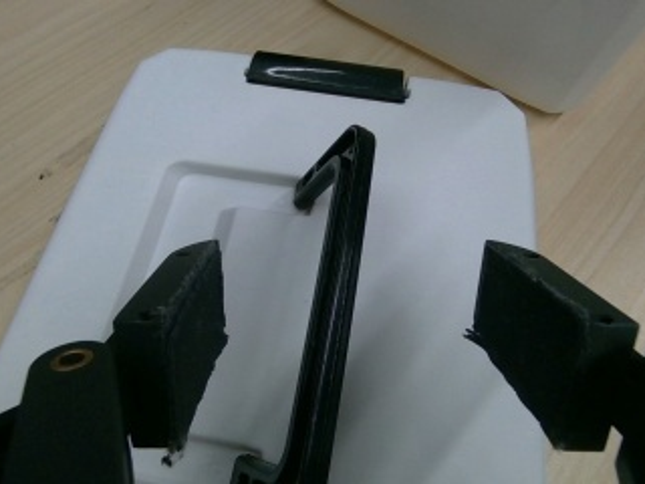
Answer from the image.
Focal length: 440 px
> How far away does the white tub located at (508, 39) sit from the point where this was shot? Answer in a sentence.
Relative to the camera, the white tub located at (508, 39) sits at a depth of 19.2 cm.
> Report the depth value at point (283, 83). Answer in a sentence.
From where the picture was taken, point (283, 83) is about 18.6 cm away.
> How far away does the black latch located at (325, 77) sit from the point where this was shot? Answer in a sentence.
The black latch located at (325, 77) sits 18.4 cm from the camera.
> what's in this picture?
a robot gripper's dark fingers are open around a black handle on a white plastic lid or box, which rests on a light wooden-looking surface.
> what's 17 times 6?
it's 102
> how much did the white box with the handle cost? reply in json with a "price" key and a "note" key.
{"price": null, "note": "can't tell the price from the photo"}
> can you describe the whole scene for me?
a white plastic lid or box with a black handle standing up from it sits on a light wood-grain surface, with a black clip at its far edge. two dark gripper fingers reach in from the left and right, on either side of the handle. part of another pale container shows at the top right.
